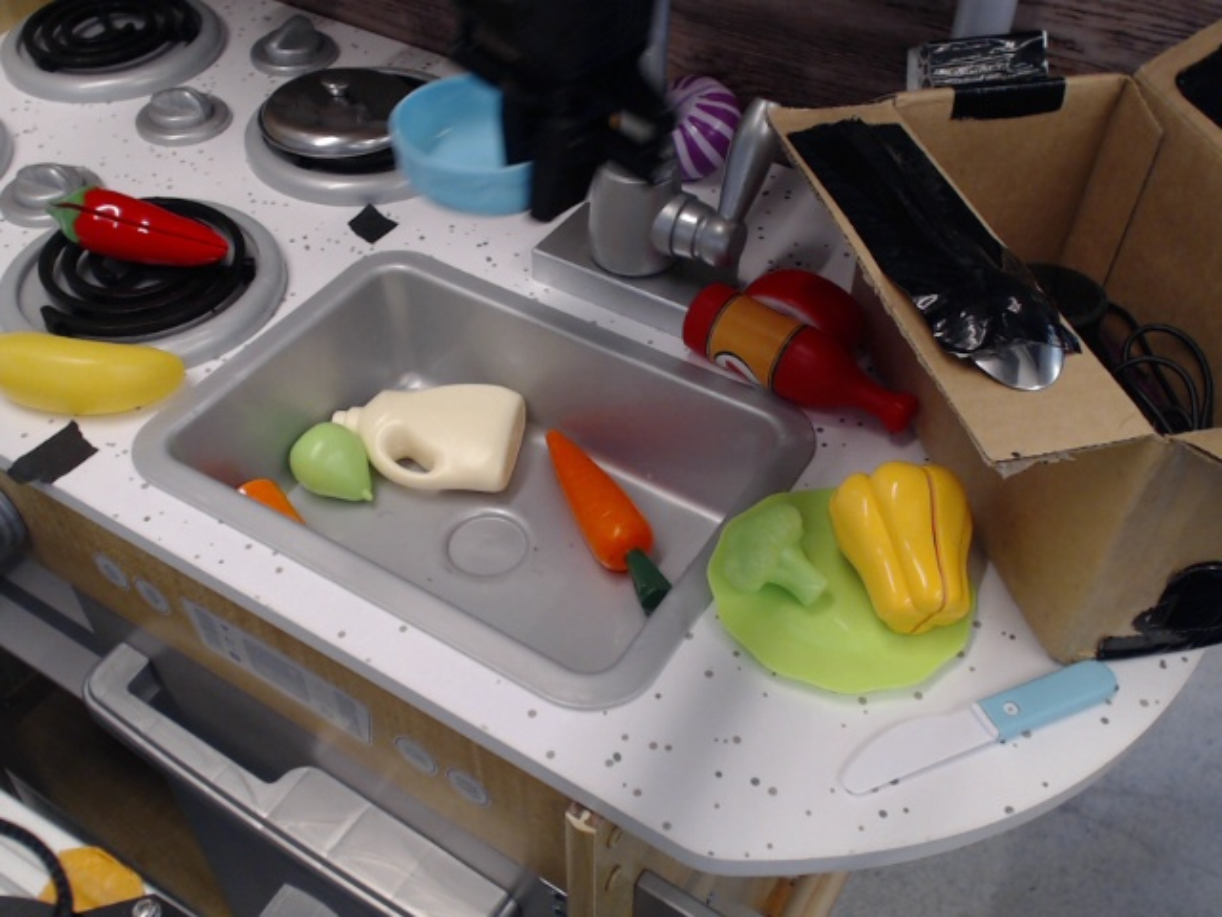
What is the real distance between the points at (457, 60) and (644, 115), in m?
0.09
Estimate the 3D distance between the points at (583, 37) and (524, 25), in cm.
2.4
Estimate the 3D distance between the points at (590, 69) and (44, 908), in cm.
30.6
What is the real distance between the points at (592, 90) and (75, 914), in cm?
29.3
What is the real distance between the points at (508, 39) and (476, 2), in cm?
2.5
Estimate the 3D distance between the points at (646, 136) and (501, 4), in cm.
8.0
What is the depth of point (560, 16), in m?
0.39
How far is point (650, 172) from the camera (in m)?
0.41
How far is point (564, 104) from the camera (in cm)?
42.6
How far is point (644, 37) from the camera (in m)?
0.42
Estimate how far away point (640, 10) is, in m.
0.41
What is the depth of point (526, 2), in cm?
39.7
